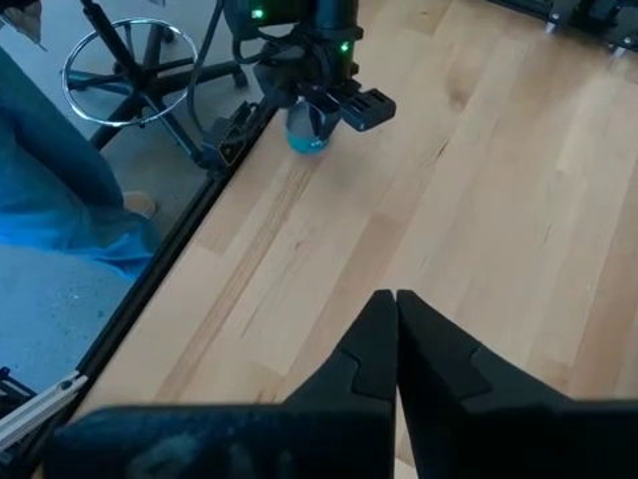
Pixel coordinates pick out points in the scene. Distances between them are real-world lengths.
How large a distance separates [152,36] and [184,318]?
1.484 meters

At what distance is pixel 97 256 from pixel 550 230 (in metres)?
1.092

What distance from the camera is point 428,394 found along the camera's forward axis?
0.073 m

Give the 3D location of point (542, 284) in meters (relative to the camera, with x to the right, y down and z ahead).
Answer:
(0.269, 0.053, 0.496)

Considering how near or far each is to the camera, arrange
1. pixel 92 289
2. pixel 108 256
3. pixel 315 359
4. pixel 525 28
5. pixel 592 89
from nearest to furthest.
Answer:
pixel 315 359
pixel 592 89
pixel 525 28
pixel 108 256
pixel 92 289

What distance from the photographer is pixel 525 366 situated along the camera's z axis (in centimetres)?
46.6

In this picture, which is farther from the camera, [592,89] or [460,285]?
[592,89]

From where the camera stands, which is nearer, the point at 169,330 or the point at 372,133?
the point at 169,330

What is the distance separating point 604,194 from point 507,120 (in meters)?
0.161

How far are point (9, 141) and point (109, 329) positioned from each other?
1.683ft

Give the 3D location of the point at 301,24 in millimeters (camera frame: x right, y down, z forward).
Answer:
(-18, -220, 439)

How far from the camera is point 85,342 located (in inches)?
54.35

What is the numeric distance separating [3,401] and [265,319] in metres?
0.384

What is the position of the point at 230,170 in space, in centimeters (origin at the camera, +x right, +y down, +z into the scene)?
(-11.6, -9.1, 58.2)

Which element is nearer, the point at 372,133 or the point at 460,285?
the point at 460,285

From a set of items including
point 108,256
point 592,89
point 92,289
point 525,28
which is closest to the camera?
point 592,89

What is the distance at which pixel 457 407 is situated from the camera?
59mm

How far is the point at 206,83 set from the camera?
1665 millimetres

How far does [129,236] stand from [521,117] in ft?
3.418

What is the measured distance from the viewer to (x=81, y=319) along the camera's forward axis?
1409mm

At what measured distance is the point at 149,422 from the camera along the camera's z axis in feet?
0.114

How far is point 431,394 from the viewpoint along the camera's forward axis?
0.232ft

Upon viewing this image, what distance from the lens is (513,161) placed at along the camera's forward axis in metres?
0.558
